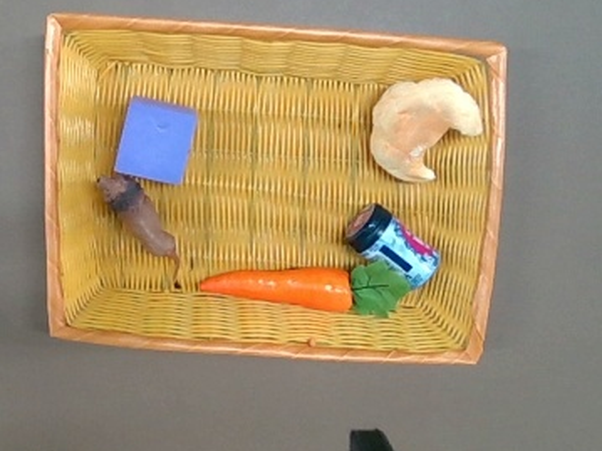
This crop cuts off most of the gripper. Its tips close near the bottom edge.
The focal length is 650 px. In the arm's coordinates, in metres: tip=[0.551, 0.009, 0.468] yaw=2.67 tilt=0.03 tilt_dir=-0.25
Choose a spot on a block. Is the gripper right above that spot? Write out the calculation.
Block: at (158, 128)
Going straight down, the gripper lands at: (203, 208)
Error right in the picture ≈ -0.036 m
Error up in the picture ≈ 0.077 m
Picture right, in the arm's axes = (cos(yaw), sin(yaw)) = (cos(2.67), sin(2.67)) = (-0.891, 0.454)
Picture up, in the arm's axes = (-sin(yaw), cos(yaw)) = (-0.454, -0.891)
Move = error right × picture right + error up × picture up = -0.036 × (-0.891, 0.454) + 0.077 × (-0.454, -0.891) = (-0.003, -0.085) m
Goal = tip + move = (0.551, 0.009) + (-0.003, -0.085) = (0.548, -0.076) m
Length of the move = √((-0.003)² + (-0.085)²) = 0.085 m
Lined up (within 0.02 m)? 0.085 ≥ 0.02, so no
